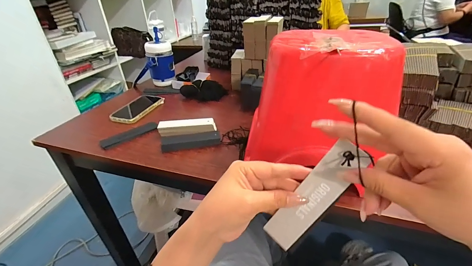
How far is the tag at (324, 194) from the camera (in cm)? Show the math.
Opposite edges: (360, 149), (272, 239)
Actual size ≈ 12.0 cm
Size in pixels = sqrt((360 - 272)^2 + (239 - 149)^2) = 126 px
Focal length ≈ 230 px
Distance = focal length * actual size / size in pixels = 230 * 12.0 / 126 = 21.9 cm
